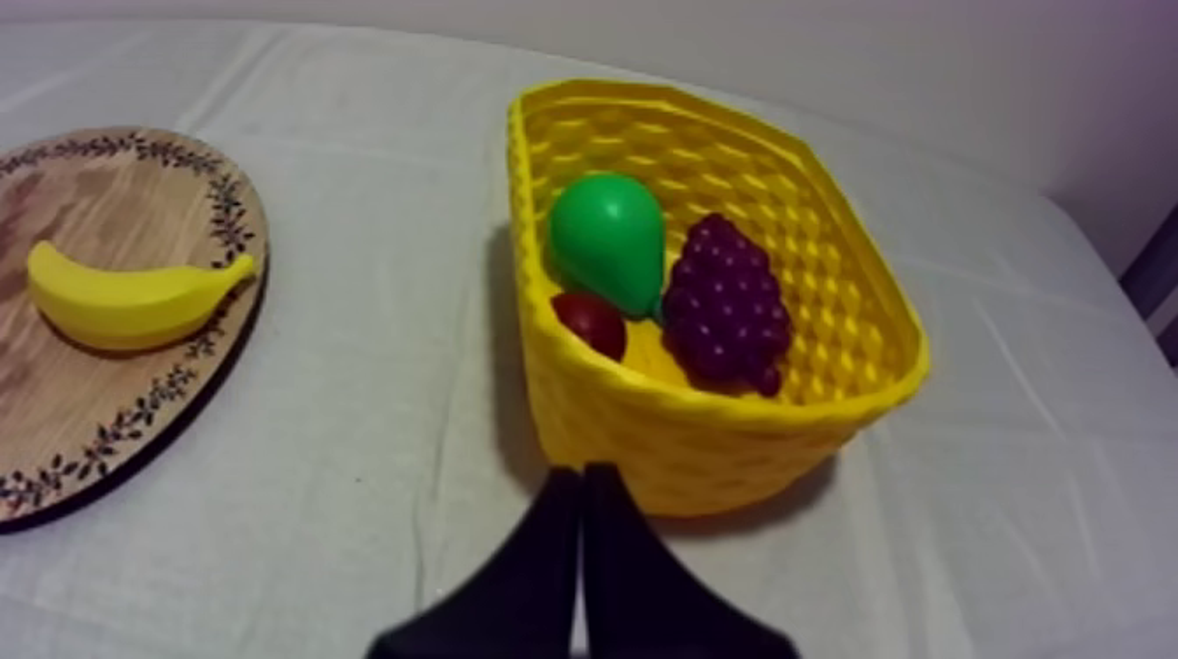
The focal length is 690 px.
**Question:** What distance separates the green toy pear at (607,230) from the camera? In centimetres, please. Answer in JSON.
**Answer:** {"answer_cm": 34.2}

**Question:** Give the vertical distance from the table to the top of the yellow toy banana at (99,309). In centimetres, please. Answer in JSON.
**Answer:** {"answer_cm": 3.8}

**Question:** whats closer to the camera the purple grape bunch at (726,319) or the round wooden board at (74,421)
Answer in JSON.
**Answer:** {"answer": "round wooden board"}

